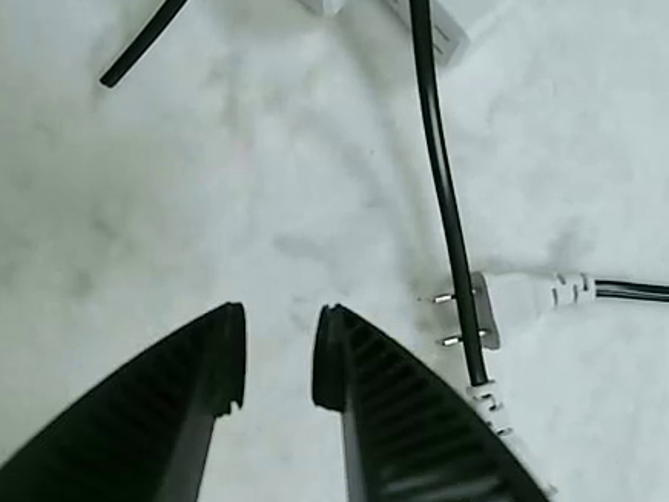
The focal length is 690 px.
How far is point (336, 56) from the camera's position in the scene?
0.731ft

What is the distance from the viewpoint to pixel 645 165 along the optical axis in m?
0.23

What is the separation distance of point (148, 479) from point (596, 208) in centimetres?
18.0

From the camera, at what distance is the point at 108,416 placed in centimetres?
10.1

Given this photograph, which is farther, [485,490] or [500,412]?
[500,412]

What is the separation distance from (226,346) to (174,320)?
0.283 ft

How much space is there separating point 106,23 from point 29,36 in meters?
0.02

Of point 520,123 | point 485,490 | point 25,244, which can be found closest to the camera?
point 485,490

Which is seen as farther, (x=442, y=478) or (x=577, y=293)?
(x=577, y=293)

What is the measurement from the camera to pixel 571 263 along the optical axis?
22.5cm

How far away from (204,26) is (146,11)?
0.063 ft

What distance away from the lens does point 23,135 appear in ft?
0.68

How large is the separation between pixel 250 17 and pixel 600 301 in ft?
0.46

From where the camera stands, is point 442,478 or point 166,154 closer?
point 442,478

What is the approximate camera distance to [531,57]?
0.760ft

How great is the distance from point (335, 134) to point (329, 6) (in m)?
0.04

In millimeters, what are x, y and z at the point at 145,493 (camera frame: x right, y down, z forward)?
(-23, 30, 86)

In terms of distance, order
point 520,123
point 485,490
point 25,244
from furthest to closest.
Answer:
point 520,123, point 25,244, point 485,490

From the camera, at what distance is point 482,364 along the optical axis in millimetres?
206

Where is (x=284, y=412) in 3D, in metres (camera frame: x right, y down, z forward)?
(-0.015, 0.048, 0.208)

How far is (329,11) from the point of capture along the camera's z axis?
0.21m

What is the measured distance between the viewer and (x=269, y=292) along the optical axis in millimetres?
211

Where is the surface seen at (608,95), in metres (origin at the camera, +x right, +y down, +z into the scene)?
(0.088, -0.050, 0.233)
